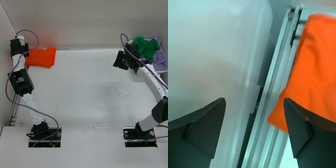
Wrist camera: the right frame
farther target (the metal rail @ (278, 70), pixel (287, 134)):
the metal rail @ (278, 70)
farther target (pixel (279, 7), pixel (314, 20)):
pixel (279, 7)
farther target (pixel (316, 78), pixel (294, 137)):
pixel (316, 78)
